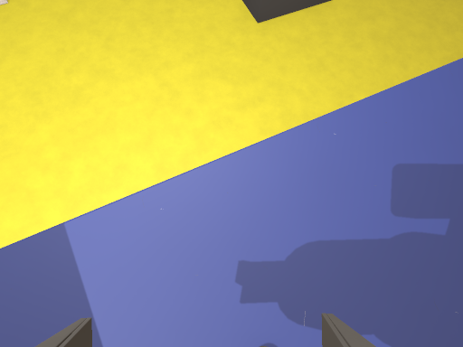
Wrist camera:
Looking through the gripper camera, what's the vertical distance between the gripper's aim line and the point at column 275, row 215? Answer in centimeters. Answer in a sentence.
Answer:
Measured in the wrist cam image, the point at column 275, row 215's vertical distance from the end effector's aim line is 2.7 centimeters up.
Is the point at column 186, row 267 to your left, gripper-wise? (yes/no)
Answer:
Yes.
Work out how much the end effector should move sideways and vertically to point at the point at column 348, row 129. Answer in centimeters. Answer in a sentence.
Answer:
Aiming the tool tip at the point at column 348, row 129 without moving forward requires 12.5 centimeters to the right and 10.6 centimeters up.
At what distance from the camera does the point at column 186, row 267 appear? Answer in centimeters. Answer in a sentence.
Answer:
In this image, the depth of the point at column 186, row 267 is roughly 25.0 centimeters.
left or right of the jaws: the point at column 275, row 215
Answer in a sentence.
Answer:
With the gripper as reference, the point at column 275, row 215 sits to the right.
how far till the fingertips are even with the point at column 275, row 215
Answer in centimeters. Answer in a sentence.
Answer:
Moving straight along its axis, the tool tip reaches the level of the point at column 275, row 215 after 14.5 centimeters.
